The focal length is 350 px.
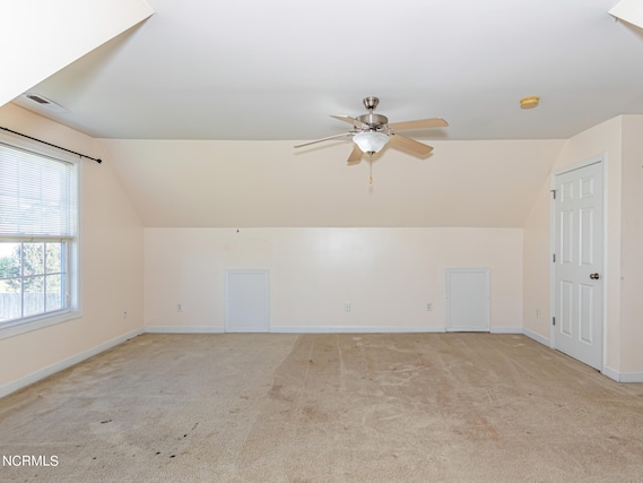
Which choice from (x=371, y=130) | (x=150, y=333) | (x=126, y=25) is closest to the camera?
(x=126, y=25)

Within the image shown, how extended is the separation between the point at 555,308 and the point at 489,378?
153 cm

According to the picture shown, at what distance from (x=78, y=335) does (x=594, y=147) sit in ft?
18.1

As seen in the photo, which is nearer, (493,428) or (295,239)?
(493,428)

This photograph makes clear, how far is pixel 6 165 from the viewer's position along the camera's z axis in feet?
9.50

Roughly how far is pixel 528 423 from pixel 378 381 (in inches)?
46.1

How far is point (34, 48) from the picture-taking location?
1.39 meters

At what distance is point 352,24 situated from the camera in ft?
5.97

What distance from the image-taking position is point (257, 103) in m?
2.86

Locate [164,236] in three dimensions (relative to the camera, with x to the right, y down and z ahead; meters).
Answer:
(-2.21, -0.06, 4.95)

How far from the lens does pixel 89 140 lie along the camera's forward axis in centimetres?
382

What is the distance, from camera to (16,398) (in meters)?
2.76

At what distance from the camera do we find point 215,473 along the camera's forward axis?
191 centimetres

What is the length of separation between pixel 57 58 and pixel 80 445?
2.17m

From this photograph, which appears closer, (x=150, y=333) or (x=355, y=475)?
(x=355, y=475)

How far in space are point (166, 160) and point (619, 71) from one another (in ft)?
13.7

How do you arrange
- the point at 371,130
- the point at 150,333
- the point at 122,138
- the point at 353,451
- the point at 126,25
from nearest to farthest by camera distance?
the point at 126,25 → the point at 353,451 → the point at 371,130 → the point at 122,138 → the point at 150,333

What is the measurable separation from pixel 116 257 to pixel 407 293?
3.80 meters

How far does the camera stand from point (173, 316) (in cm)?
495

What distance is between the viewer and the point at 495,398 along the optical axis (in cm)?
280

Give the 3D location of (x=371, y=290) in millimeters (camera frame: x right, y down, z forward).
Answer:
(696, 681, 4951)

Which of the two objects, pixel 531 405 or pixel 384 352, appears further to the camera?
pixel 384 352

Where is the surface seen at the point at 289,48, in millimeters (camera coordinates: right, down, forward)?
(-183, -1116, 2036)
